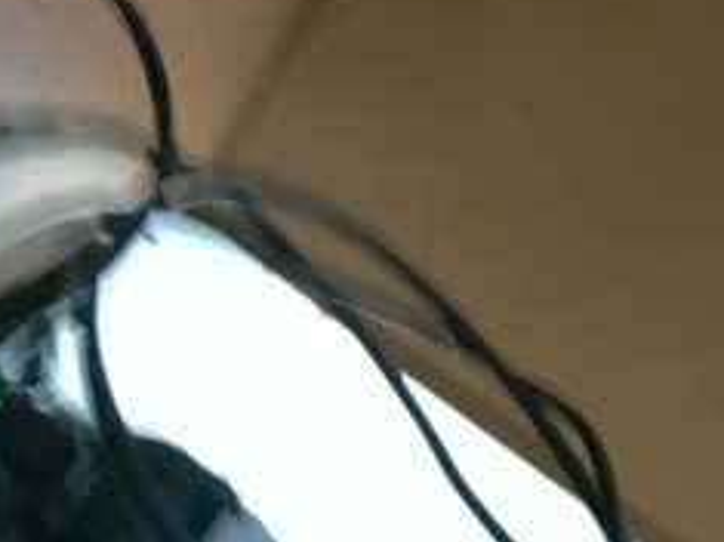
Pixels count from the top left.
<question>Work out how far point x=20, y=346 is from the camera's viewpoint.</question>
<answer>The camera is 54.0 centimetres from point x=20, y=346.</answer>
<question>Give the 3D distance separating point x=589, y=149 and point x=525, y=269.</question>
<answer>They're about 13.1 centimetres apart.</answer>
<question>From where the camera stands, is point x=130, y=155 or point x=288, y=186 closer?</question>
<answer>Point x=130, y=155 is nearer the lens.</answer>
<question>What depth would a depth sensor at the camera report for point x=525, y=269?</question>
<answer>Somewhere near 98.1 centimetres.</answer>
<question>Please tell me the depth of point x=97, y=69 as seen from the camera.</question>
<answer>Point x=97, y=69 sits about 46.8 centimetres away.</answer>
<question>How far away does point x=457, y=90 sit from the point where this was shot?</question>
<answer>The camera is 94.5 centimetres from point x=457, y=90.</answer>
<question>Under 130 centimetres from the camera, point x=589, y=149? Yes or no?</question>
<answer>yes</answer>
<question>If you measured straight from point x=97, y=69 to point x=457, y=90 with a ruler, what would you get?</question>
<answer>About 52.7 centimetres, straight-line.</answer>
